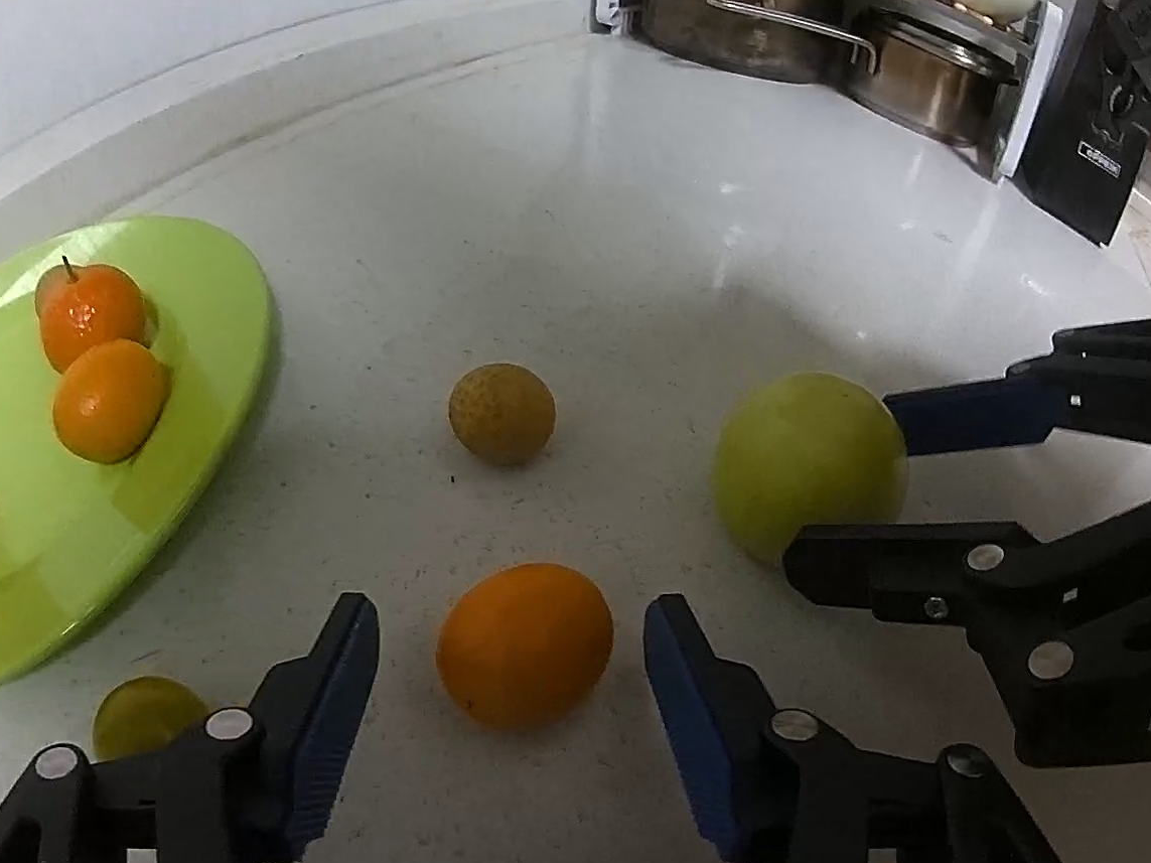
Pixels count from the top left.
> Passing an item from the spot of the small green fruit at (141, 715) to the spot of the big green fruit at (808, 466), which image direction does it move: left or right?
Right
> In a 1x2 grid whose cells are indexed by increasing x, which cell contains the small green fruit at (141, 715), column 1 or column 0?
Column 0
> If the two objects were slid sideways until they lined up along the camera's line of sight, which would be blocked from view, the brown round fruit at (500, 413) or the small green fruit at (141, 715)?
The brown round fruit
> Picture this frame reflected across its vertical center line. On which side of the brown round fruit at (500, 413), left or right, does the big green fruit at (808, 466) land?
Left
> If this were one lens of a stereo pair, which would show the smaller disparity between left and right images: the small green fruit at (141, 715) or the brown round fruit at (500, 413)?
The brown round fruit
